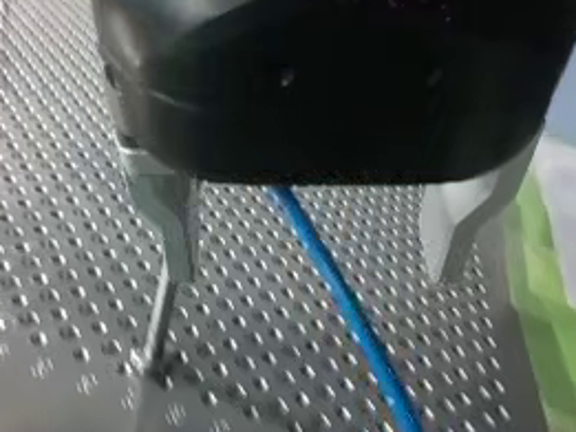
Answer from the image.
Now find how far the thin post at (153,333) is from the surface at (38,267). (Unit: cm) Answer: 8.7 cm
Tell me the distance from the viewpoint to the thin post at (153,333). (Unit: cm) Answer: 28.9 cm
Distance of the surface at (204,254) from the lens, in cm? Answer: 39.0 cm
Depth order question: does the surface at (393,241) come after the surface at (38,267) going away from the camera? Reply YES or NO. Answer: YES
Tell me the distance from the viewpoint to the surface at (433,415). (Unit: cm) Answer: 32.3 cm
does the surface at (221,380) sit closer to the lens than the surface at (510,325) does
Reply YES or NO. Answer: YES
How far does the camera sit from the surface at (493,228), in cm? Answer: 54.2 cm
